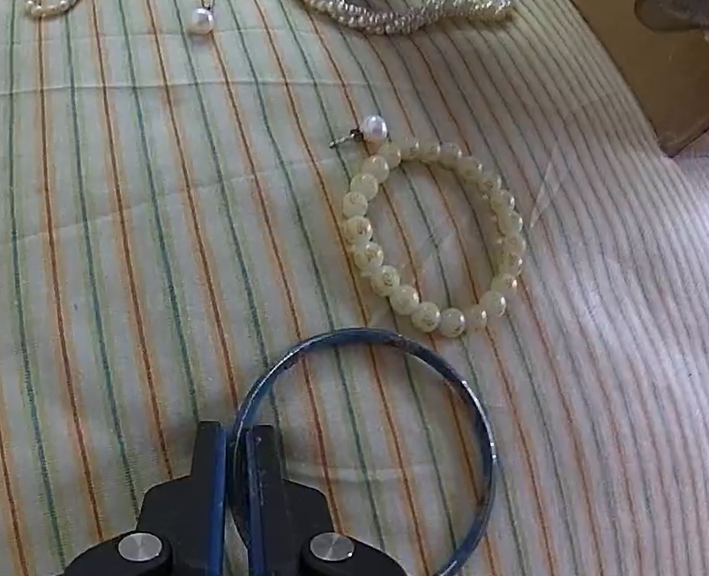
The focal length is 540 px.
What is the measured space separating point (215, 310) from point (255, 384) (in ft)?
0.07

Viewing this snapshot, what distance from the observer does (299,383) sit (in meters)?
0.13

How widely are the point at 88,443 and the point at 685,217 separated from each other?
0.24 m

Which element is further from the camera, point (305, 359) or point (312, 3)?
point (312, 3)

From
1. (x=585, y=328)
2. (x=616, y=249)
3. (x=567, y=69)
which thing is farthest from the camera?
(x=567, y=69)

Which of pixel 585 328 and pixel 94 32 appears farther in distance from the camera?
pixel 585 328

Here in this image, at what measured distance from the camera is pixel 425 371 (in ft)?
0.46

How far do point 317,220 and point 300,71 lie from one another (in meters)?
0.05

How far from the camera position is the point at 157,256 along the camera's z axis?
125 mm

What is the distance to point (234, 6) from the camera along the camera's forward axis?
165 millimetres

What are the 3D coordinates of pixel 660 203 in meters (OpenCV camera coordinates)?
(0.136, -0.036, 0.208)

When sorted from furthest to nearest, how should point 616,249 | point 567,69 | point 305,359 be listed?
point 567,69 > point 616,249 > point 305,359

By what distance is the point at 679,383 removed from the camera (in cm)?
17.6

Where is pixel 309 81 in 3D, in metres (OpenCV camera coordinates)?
(-0.012, -0.064, 0.161)

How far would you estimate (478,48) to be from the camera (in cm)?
19.9

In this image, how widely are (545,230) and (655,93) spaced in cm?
12.4

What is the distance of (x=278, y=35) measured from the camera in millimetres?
165

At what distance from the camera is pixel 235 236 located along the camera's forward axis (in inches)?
5.29

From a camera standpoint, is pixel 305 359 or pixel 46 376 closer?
pixel 46 376

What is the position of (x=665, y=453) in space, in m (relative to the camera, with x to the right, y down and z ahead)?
(0.112, 0.055, 0.162)

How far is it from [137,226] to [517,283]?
0.11m

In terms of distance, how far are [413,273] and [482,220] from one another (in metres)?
0.03

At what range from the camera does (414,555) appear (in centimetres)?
12.2
